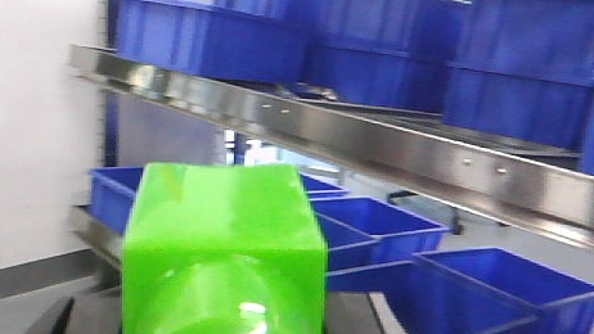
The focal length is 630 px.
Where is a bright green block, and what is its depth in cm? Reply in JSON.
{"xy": [224, 251], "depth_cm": 9.0}
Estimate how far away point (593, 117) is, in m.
0.905
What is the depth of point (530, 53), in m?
1.378
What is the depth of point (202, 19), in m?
1.452
